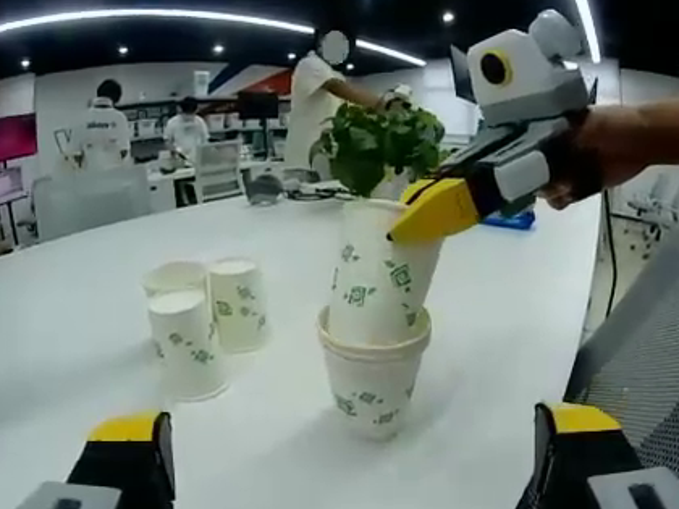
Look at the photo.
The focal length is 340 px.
**Question:** Estimate the distance between the camera and the green-patterned paper cup at 380,273. Round it.
**Answer:** 7 inches.

**Question:** Taking depth into account, what's the distance between the green-patterned paper cup at 380,273 and the leafy plant at 383,143? Round it.
**Answer:** 28 inches.

**Question:** Is distance camera to the leafy plant at 383,143 smaller than 14 inches?
**Answer:** No.

**Question:** What's the range from the camera to the spot at 416,343? Round it.
**Answer:** 8 inches.

**Question:** Depth-wise, the spot at 404,414 or the spot at 466,270: which comes first?
**Answer:** The spot at 404,414.

**Question:** At what distance from the camera does the spot at 314,10 appear? Round it.
**Answer:** 149 inches.

**Question:** distance between the spot at 314,10 and the spot at 143,139? Round it.
**Answer:** 121 inches.

